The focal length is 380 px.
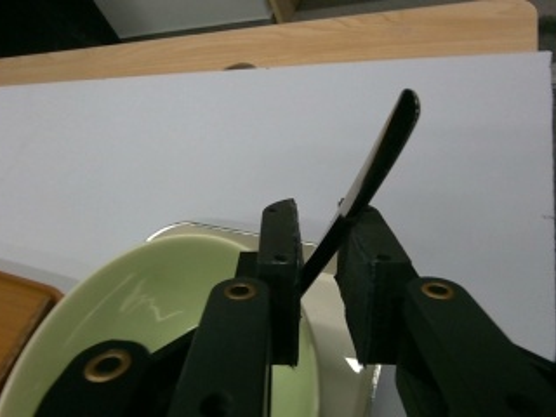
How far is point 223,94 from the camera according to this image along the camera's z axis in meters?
0.317

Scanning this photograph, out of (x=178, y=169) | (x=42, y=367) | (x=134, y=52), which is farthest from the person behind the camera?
(x=134, y=52)

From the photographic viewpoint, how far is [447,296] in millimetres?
69

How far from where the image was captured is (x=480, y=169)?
0.657 feet

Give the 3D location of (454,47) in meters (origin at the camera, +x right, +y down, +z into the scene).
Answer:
(0.136, -0.124, 0.286)

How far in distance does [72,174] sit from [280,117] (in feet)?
0.621

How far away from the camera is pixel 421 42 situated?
30.0 cm

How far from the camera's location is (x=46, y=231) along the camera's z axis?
0.295 meters

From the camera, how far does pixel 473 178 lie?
199 millimetres

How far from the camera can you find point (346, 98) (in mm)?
264

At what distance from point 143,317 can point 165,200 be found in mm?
112

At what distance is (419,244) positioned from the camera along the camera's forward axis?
190 millimetres

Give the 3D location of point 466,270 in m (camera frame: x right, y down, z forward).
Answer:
(0.089, 0.029, 0.175)

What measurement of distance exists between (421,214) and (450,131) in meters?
0.060

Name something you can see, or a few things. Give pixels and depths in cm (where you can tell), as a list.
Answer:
- bowl [134,294]: 16.8 cm
- handle [384,152]

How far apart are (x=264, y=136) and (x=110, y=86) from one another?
0.218m

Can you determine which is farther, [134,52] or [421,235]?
[134,52]

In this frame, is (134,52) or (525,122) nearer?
(525,122)
